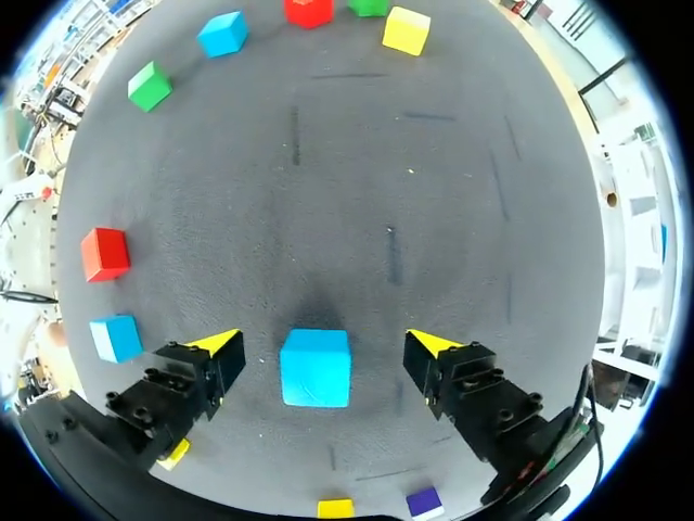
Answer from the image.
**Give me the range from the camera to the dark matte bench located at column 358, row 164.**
11.7 centimeters.

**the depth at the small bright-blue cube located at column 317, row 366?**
8.6 centimeters.

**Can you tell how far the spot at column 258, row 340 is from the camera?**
11.6 centimeters.

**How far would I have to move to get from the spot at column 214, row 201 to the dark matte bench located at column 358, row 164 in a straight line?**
8.4 centimeters.

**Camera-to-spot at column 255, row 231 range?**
11.7 centimeters.

